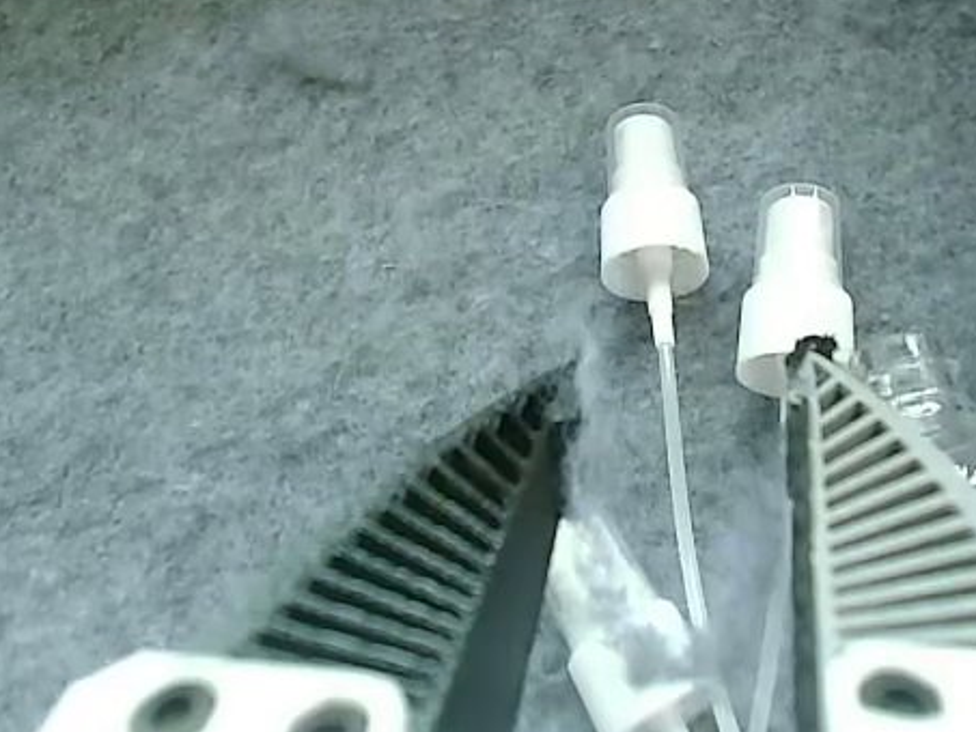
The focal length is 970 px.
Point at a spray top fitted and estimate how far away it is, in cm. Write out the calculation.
Pixel: (793, 302)
Endpoints: (750, 289), (843, 289)
Span in the image = 843 − 750 = 93 px
True span ≈ 1.8 cm
Depth = focal length × true span / span in the image = 970 × 1.8 / 93 = 18.8 cm
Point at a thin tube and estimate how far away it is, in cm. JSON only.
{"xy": [727, 722], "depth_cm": 17.0}
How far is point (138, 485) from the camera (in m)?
0.218
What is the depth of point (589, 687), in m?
0.163
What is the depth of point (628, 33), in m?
0.253
